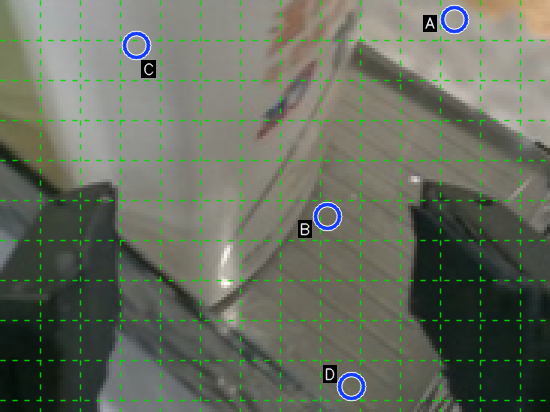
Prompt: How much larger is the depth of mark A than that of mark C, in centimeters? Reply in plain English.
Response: Subtracting the depth of mark C from that of mark A gives 13.6 centimetres.

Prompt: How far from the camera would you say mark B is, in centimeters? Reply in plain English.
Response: The distance from the camera to mark B is 22.3 centimetres.

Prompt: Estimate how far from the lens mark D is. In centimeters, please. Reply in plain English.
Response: The depth of mark D is 19.6 centimetres.

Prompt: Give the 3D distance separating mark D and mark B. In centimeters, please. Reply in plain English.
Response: Mark B lies at a distance from mark D of about 5.8 centimetres.

